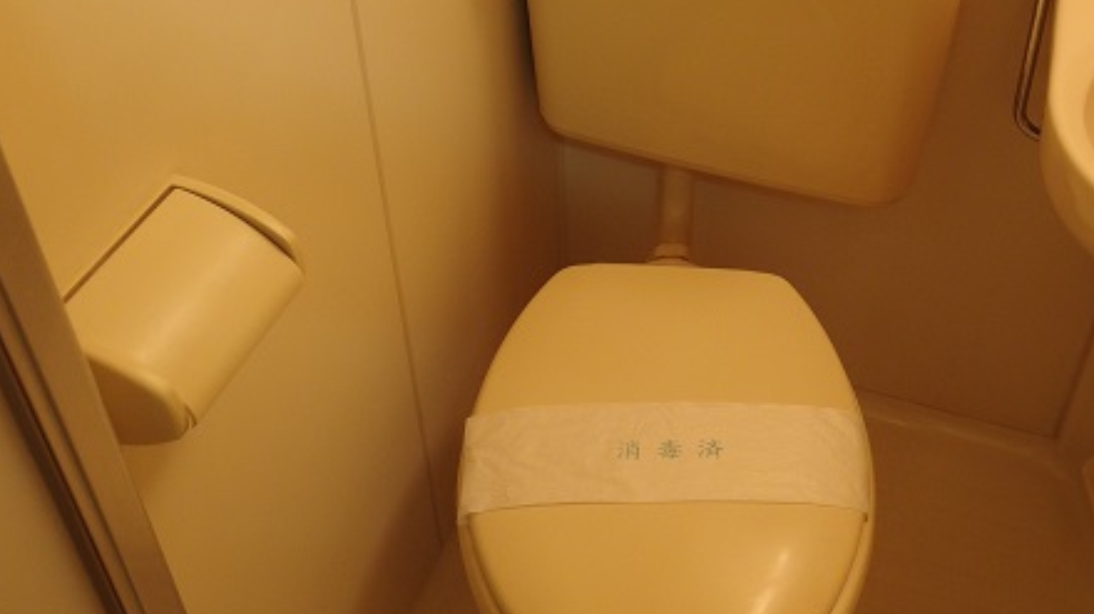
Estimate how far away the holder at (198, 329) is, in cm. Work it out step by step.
Edges: (283, 226), (120, 443)
Actual span ≈ 17.6 cm
Span in the image = sqrt((283 - 120)^2 + (443 - 226)^2) = 271 px
Focal length ≈ 1270 px
Distance = focal length * actual span / span in the image = 1270 * 17.6 / 271 = 82.5 cm
